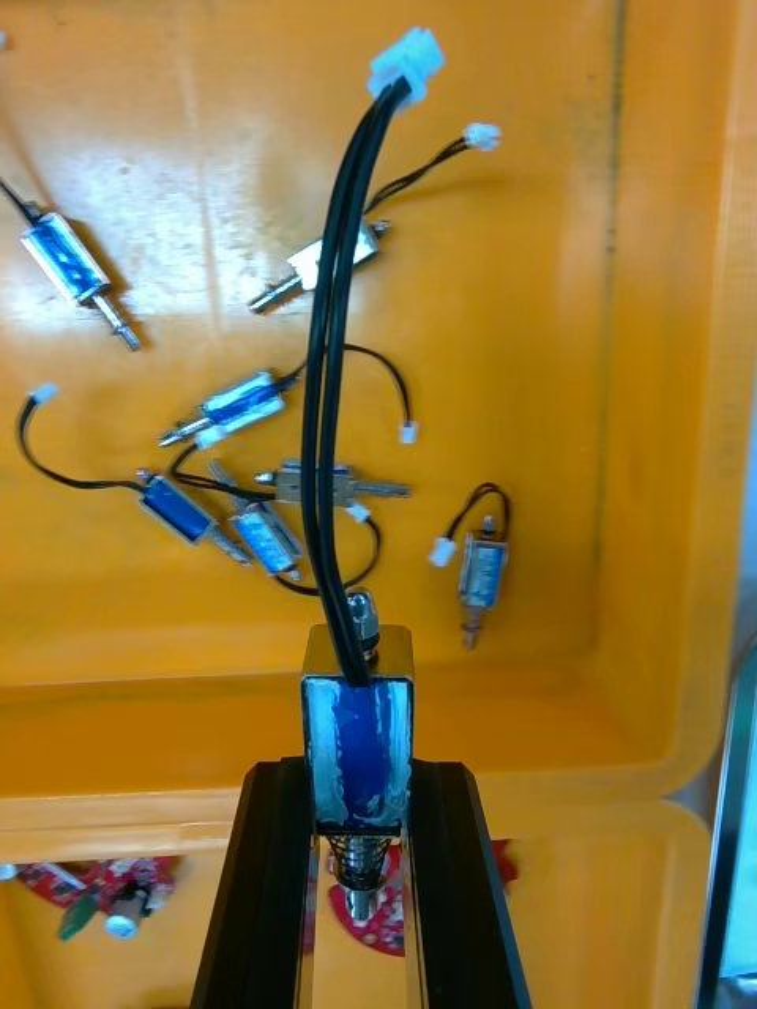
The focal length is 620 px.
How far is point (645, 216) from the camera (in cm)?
21.1
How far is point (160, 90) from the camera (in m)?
0.218
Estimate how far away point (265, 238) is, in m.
0.231
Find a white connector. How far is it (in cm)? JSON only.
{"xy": [473, 134], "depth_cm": 22.1}
